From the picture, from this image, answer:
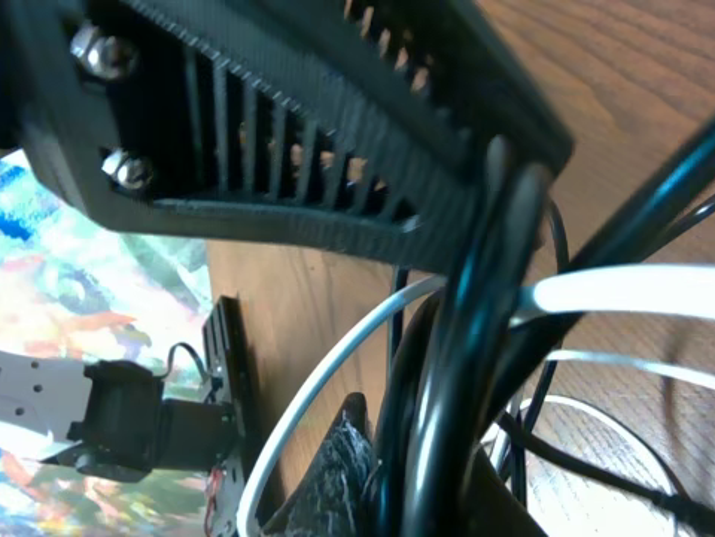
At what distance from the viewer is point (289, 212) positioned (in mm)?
80

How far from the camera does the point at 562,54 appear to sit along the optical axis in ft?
1.010

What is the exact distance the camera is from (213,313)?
643 mm

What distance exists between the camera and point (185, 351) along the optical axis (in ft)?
1.868

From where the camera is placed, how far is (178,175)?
0.086 m

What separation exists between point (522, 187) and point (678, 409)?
186mm

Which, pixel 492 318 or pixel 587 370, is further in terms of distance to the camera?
pixel 587 370

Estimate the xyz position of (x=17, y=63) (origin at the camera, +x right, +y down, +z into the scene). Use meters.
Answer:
(-0.048, -0.029, 0.071)

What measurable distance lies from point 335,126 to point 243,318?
0.566 m

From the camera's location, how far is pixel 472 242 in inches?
2.55

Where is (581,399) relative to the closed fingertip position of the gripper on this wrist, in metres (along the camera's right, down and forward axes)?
(0.104, 0.030, 0.135)

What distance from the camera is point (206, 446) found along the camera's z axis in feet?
1.474

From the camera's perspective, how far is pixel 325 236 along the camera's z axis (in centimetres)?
8.0

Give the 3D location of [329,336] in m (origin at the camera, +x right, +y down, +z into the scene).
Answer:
(-0.024, 0.060, 0.435)

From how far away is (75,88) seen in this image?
7.0 centimetres

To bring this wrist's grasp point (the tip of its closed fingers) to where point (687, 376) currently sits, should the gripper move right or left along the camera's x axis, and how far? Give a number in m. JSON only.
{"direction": "right", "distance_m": 0.134}

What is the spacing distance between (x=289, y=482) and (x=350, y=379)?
111 mm

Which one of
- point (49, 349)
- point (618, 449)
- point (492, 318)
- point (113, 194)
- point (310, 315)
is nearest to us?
point (492, 318)

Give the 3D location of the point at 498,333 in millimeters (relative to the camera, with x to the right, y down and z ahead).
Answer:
(18, 8, 61)

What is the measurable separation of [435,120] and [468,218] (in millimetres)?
14

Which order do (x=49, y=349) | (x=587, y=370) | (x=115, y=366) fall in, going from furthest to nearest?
(x=49, y=349)
(x=115, y=366)
(x=587, y=370)

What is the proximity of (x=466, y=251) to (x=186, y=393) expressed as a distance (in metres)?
0.549

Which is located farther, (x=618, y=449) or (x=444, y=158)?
(x=618, y=449)

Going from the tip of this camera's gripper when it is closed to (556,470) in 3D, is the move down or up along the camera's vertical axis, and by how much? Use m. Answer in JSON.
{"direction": "down", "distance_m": 0.064}

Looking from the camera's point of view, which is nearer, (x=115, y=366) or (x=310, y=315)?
(x=115, y=366)

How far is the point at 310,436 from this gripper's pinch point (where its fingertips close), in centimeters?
33.9
